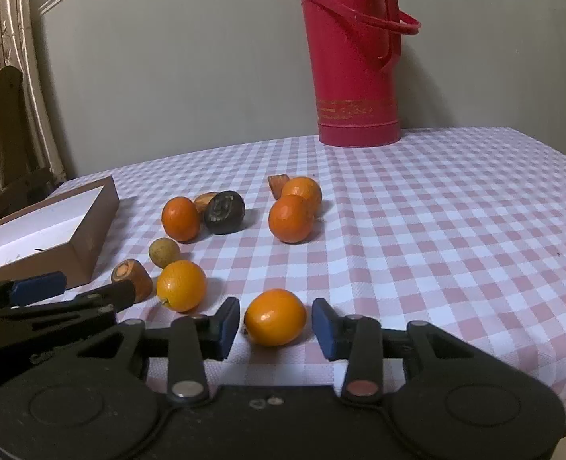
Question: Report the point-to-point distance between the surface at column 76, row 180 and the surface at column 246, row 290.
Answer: About 67.0 centimetres

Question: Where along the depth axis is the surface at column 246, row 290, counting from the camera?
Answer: About 19.7 centimetres

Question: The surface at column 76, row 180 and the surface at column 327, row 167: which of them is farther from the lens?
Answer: The surface at column 76, row 180

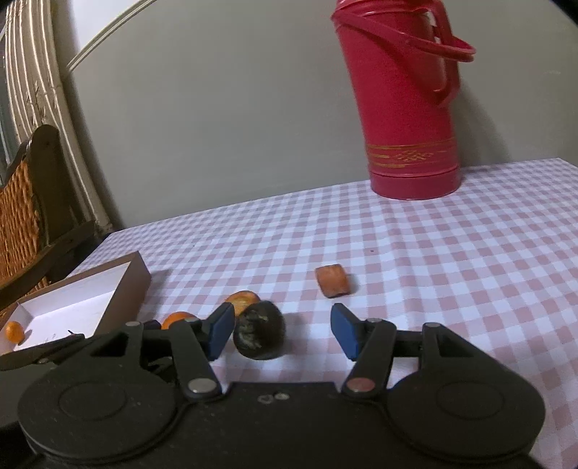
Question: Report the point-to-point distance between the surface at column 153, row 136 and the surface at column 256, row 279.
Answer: About 45.8 centimetres

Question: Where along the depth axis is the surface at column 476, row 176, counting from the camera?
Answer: About 34.2 centimetres

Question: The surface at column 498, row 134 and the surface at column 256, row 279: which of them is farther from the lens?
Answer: The surface at column 498, row 134

